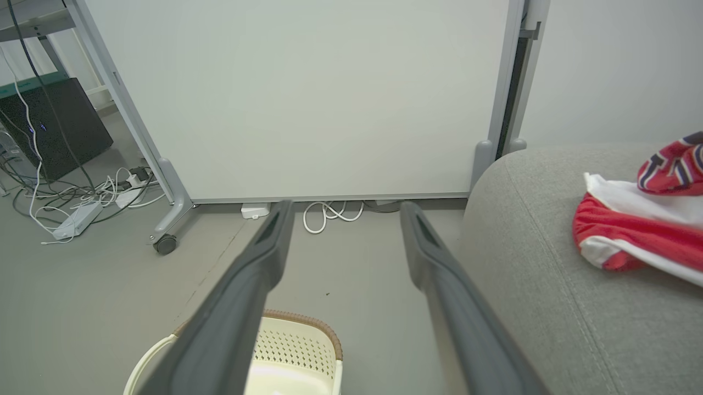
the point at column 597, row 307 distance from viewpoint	7.9 inches
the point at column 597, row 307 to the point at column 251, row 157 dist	30.9 inches
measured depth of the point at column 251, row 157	31.0 inches
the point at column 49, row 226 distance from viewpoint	41.6 inches
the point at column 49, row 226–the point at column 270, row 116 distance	45.3 inches
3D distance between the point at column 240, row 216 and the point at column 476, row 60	32.8 inches
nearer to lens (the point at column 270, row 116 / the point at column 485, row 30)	the point at column 485, row 30
